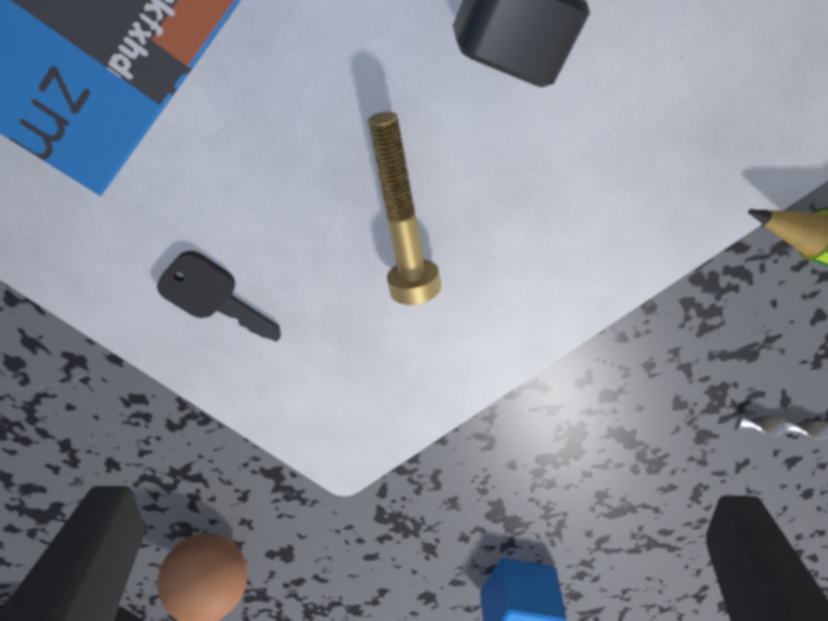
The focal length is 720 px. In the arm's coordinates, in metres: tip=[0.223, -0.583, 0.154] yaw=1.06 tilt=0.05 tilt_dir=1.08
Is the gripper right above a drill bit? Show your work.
Drill bit: pixel (810, 428)
Where the gripper would land: (411, 183)
Gap right in the picture ≈ 0.177 m
Gap up in the picture ≈ -0.117 m
Picture right, in the arm's axes = (cos(yaw), sin(yaw)) = (cos(1.06), sin(1.06)) = (0.489, 0.872)
Picture up, in the arm's axes = (-sin(yaw), cos(yaw)) = (-0.872, 0.489)
Move = gap right · picture right + gap up · picture up = 0.177 · (0.489, 0.872) + (-0.117) · (-0.872, 0.489) = (0.189, 0.097) m
Target = tip + move = (0.223, -0.583) + (0.189, 0.097) = (0.412, -0.486) m
Length of the move = √(0.189² + 0.097²) = 0.212 m
Lined up (within 0.02 m)? 0.212 ≥ 0.02, so no
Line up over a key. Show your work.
Key: pixel (211, 293)
Where the gripper would land: (411, 183)
Gap right in the picture ≈ -0.074 m
Gap up in the picture ≈ -0.042 m
Picture right, in the arm's axes = (cos(yaw), sin(yaw)) = (cos(1.06), sin(1.06)) = (0.489, 0.872)
Picture up, in the arm's axes = (-sin(yaw), cos(yaw)) = (-0.872, 0.489)
Move = gap right · picture right + gap up · picture up = -0.074 · (0.489, 0.872) + (-0.042) · (-0.872, 0.489) = (0.000, -0.085) m
Target = tip + move = (0.223, -0.583) + (0.000, -0.085) = (0.223, -0.668) m
Length of the move = √(0.000² + (-0.085)²) = 0.085 m
Lined up before moving (within 0.02 m)? 0.085 ≥ 0.02, so no
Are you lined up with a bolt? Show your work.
Bolt: pixel (410, 268)
Where the gripper would land: (411, 183)
Gap right in the picture ≈ -0.001 m
Gap up in the picture ≈ -0.026 m
Picture right, in the arm's axes = (cos(yaw), sin(yaw)) = (cos(1.06), sin(1.06)) = (0.489, 0.872)
Picture up, in the arm's axes = (-sin(yaw), cos(yaw)) = (-0.872, 0.489)
Move = gap right · picture right + gap up · picture up = -0.001 · (0.489, 0.872) + (-0.026) · (-0.872, 0.489) = (0.022, -0.014) m
Target = tip + move = (0.223, -0.583) + (0.022, -0.014) = (0.245, -0.597) m
Length of the move = √(0.022² + (-0.014)²) = 0.026 m
Lined up (within 0.02 m)? 0.026 ≥ 0.02, so no
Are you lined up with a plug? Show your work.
Plug: pixel (521, 21)
Where the gripper would land: (411, 183)
Gap right in the picture ≈ 0.028 m
Gap up in the picture ≈ 0.062 m
Picture right, in the arm's axes = (cos(yaw), sin(yaw)) = (cos(1.06), sin(1.06)) = (0.489, 0.872)
Picture up, in the arm's axes = (-sin(yaw), cos(yaw)) = (-0.872, 0.489)
Move = gap right · picture right + gap up · picture up = 0.028 · (0.489, 0.872) + 0.062 · (-0.872, 0.489) = (-0.040, 0.055) m
Target = tip + move = (0.223, -0.583) + (-0.040, 0.055) = (0.183, -0.528) m
Length of the move = √((-0.040)² + 0.055²) = 0.068 m
Lined up (within 0.02 m)? 0.068 ≥ 0.02, so no
